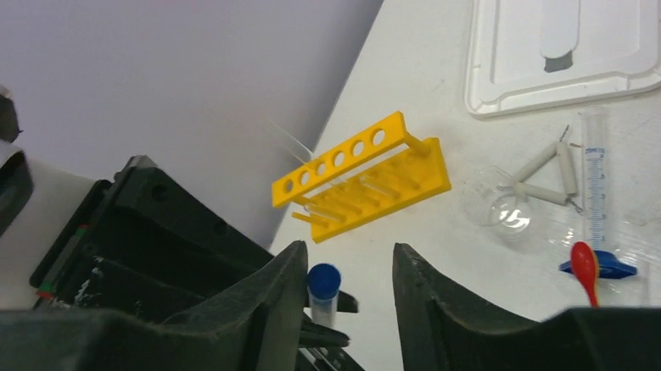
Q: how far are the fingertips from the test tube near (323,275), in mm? I estimate 15 mm.
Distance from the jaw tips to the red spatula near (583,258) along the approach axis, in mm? 75 mm more.
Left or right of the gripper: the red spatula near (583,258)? It's right for the red spatula near (583,258).
